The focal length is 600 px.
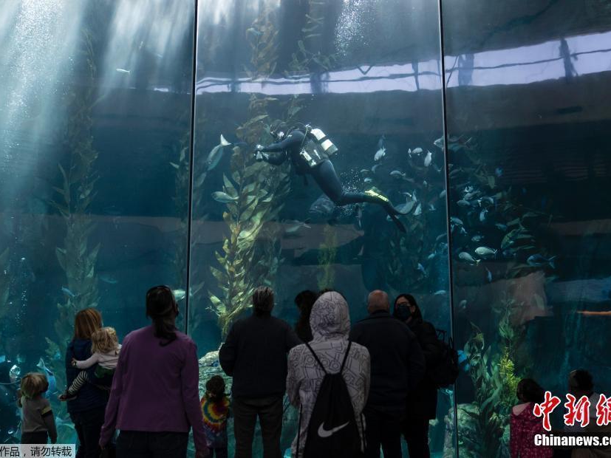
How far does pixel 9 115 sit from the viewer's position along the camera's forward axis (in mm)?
8917

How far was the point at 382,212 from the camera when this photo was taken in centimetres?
907

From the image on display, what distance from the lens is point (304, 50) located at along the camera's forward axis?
9166mm

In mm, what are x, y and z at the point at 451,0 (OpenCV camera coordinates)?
(1889, -2966, 7807)

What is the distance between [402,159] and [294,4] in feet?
9.51

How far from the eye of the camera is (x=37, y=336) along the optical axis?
370 inches

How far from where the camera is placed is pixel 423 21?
9.43 metres

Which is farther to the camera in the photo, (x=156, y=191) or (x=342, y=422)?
(x=156, y=191)

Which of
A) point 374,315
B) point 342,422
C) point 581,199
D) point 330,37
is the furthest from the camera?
point 330,37

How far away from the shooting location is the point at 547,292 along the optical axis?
6.99 m

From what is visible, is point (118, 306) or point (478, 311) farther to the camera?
point (118, 306)

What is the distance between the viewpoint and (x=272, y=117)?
29.7 ft

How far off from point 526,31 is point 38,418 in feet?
22.3

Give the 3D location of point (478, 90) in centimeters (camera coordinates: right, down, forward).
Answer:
(220, -176, 766)

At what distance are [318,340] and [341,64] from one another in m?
7.05

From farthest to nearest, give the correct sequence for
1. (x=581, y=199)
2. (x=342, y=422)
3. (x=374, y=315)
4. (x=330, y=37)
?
(x=330, y=37) → (x=581, y=199) → (x=374, y=315) → (x=342, y=422)

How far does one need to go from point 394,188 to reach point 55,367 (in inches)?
230

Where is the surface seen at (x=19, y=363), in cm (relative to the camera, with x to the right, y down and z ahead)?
(-436, 206, 932)

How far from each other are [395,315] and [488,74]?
4768 mm

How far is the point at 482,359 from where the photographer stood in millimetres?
7473

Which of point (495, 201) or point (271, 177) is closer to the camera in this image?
point (495, 201)

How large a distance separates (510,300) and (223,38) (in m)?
5.65

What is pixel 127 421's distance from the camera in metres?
2.72
